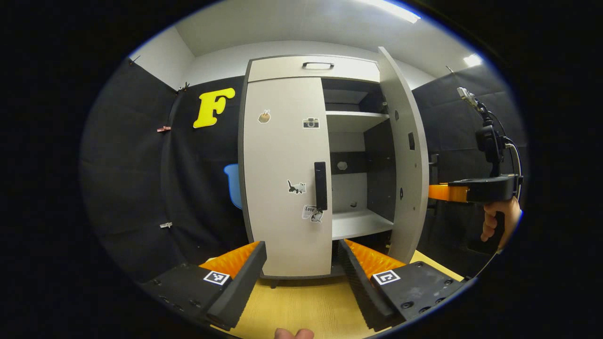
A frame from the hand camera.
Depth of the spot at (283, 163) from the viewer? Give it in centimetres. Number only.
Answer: 42.6
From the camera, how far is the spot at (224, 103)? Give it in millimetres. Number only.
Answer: 803
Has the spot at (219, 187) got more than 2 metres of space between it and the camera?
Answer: no
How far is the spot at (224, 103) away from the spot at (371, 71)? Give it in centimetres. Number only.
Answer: 86.7
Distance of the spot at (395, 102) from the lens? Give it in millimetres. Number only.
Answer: 372
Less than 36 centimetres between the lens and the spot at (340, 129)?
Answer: no
